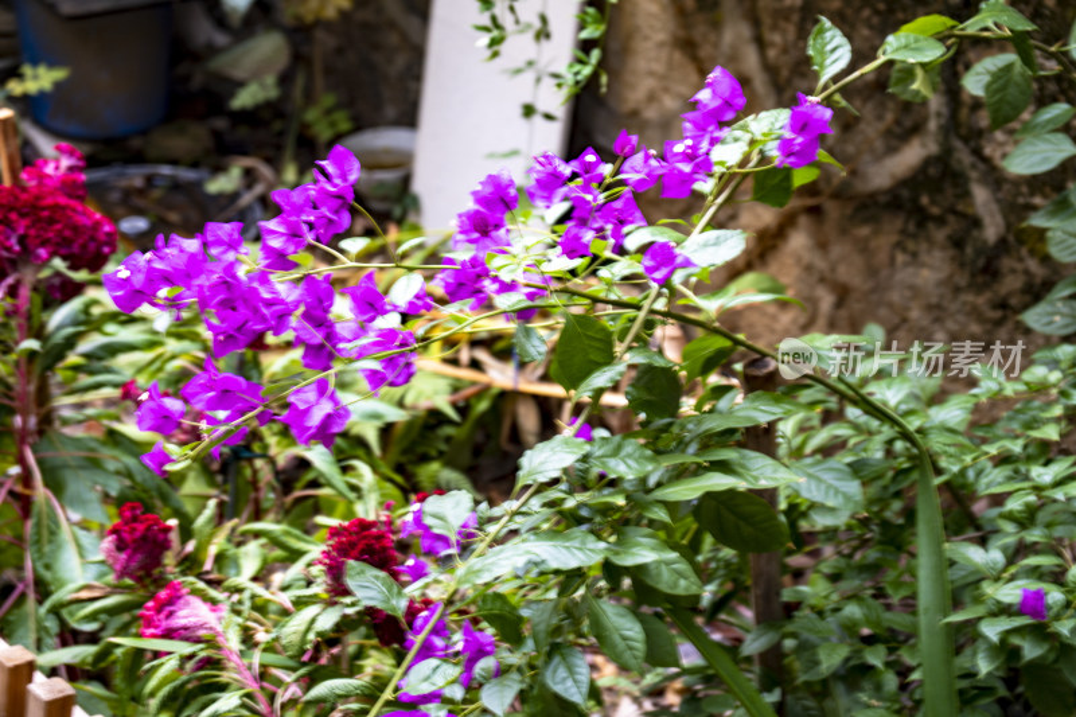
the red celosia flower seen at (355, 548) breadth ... 6 centimeters.
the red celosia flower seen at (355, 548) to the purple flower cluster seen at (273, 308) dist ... 22 centimeters.
